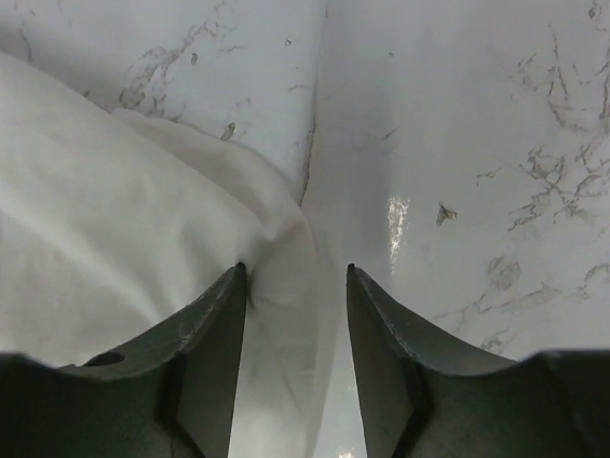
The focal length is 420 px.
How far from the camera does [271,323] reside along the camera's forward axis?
0.527ft

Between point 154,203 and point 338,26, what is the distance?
0.089m

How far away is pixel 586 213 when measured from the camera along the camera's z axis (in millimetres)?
152

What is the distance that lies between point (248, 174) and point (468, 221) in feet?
0.268

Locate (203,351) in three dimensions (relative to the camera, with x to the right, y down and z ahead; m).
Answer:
(-0.020, 0.024, 0.084)

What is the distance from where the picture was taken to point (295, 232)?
0.154 meters

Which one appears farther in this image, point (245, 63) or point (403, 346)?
point (245, 63)

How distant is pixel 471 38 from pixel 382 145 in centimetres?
4.6

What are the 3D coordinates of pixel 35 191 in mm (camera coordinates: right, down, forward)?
(-98, -14, 151)

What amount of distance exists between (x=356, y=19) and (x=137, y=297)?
0.127 m

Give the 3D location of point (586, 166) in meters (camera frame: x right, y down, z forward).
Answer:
(0.100, -0.022, 0.148)

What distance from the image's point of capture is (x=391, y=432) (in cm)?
7.5

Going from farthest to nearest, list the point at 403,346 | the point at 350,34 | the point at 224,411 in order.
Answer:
the point at 350,34 → the point at 224,411 → the point at 403,346

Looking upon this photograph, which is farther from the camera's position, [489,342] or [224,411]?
[489,342]

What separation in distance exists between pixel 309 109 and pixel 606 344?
144 mm

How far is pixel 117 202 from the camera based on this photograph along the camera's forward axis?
0.495ft

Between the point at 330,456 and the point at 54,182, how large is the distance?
0.155m

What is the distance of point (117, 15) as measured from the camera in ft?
0.473

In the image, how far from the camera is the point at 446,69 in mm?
143

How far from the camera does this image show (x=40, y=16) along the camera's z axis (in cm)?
14.5

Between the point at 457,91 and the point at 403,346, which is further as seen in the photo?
the point at 457,91

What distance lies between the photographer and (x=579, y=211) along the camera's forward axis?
0.499ft

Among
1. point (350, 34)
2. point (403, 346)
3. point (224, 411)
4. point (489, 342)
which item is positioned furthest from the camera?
point (489, 342)
